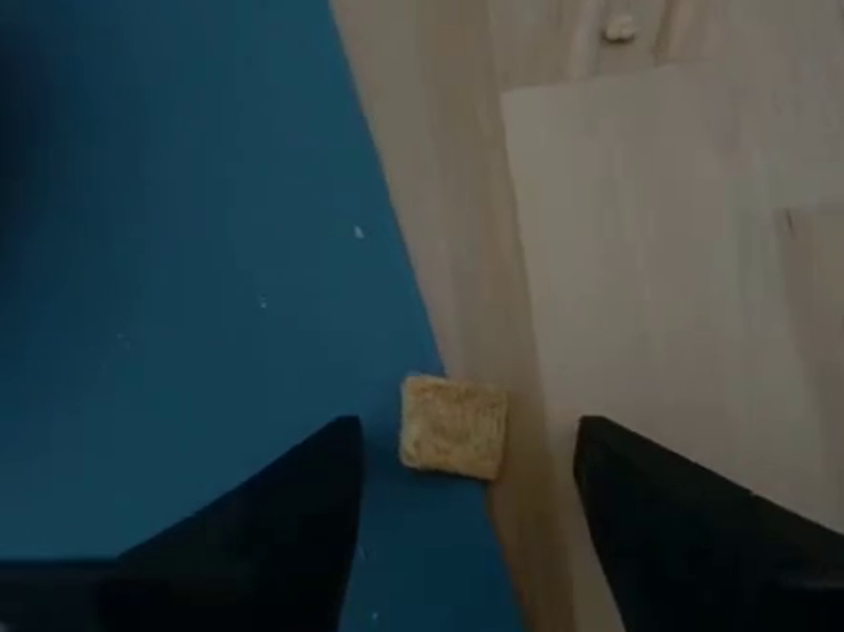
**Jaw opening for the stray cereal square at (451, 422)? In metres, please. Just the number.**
0.018

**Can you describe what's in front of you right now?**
I see a small tan, square piece with a rough texture between the dark fingers of my gripper, resting across the edge of a flat blue area and a pale wood-look surface. A few little specks are scattered on the blue part, and there's a pale crumb near the top. The scene is rather dimly lit.

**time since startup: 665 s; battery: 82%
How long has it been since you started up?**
It has been 665 seconds since I started up.

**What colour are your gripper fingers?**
My gripper fingers are black.

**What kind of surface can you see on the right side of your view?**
It's a pale surface that looks like wood, with visible grain and seams.

